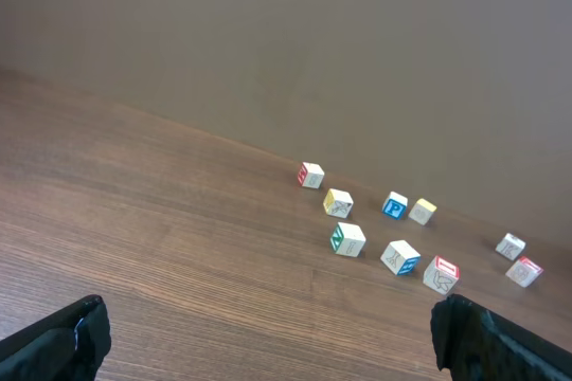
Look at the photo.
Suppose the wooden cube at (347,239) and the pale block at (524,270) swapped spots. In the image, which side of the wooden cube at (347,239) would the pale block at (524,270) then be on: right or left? Left.
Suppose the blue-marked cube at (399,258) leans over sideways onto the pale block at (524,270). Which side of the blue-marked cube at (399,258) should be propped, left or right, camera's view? Right.
